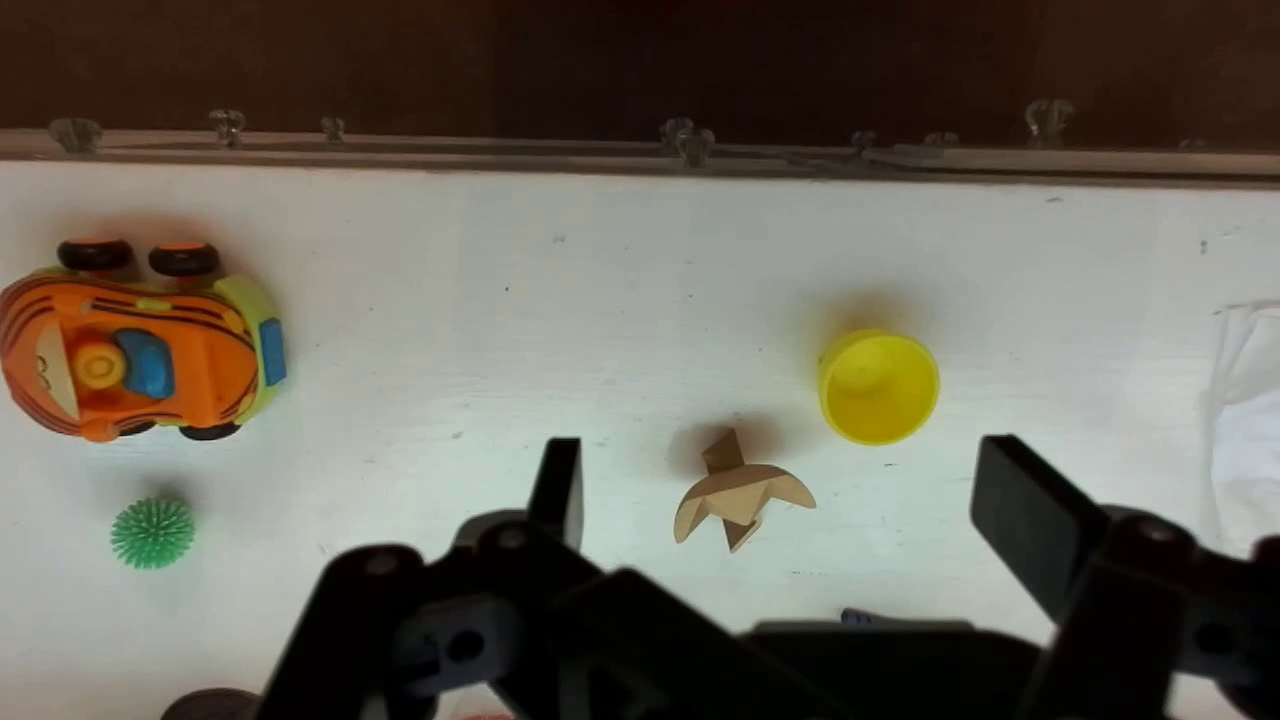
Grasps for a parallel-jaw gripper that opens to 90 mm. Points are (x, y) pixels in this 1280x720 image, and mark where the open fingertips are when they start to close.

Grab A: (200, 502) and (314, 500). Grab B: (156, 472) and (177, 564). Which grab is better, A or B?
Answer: B

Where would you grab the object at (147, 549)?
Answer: [[126, 483], [210, 554]]

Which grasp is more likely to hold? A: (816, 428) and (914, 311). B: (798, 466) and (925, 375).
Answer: A

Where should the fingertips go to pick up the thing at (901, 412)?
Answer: [[803, 420], [930, 322]]

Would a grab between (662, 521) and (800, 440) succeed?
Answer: Yes

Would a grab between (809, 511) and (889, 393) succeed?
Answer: No

